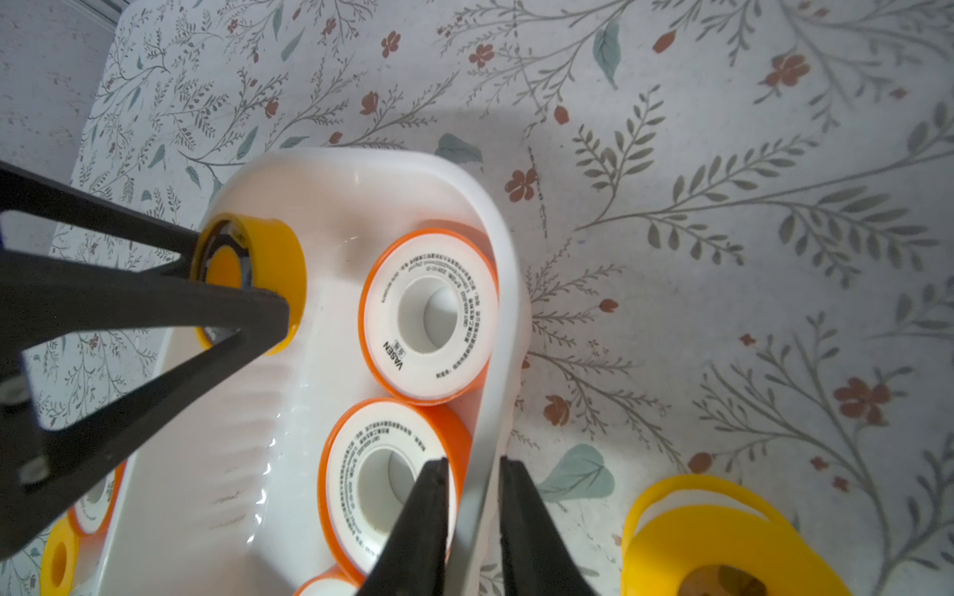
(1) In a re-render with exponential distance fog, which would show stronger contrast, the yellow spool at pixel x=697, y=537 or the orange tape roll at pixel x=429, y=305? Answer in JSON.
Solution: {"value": "the yellow spool"}
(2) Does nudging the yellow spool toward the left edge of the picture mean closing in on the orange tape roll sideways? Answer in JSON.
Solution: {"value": "yes"}
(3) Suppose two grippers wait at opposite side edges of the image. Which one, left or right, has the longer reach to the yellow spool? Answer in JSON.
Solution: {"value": "left"}
